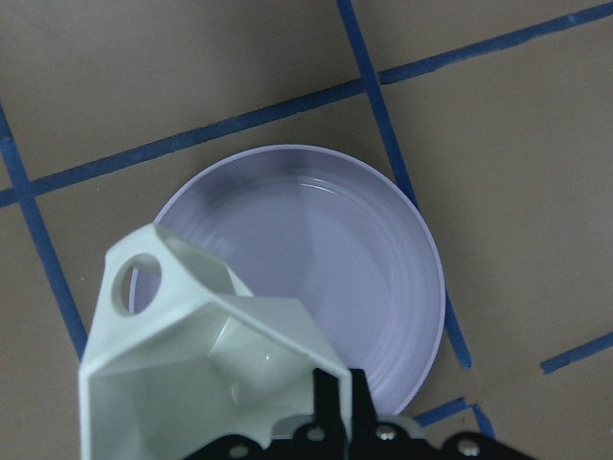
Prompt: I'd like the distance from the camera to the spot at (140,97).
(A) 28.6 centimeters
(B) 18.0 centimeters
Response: A

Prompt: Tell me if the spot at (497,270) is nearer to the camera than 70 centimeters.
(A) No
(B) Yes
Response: B

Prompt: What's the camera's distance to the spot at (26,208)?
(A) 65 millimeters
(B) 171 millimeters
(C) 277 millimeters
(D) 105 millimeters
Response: C

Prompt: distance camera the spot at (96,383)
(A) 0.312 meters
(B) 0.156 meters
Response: B

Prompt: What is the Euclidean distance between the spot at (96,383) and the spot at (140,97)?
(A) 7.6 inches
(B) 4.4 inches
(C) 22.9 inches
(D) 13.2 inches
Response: A

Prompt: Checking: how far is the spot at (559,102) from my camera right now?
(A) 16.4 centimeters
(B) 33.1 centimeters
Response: B

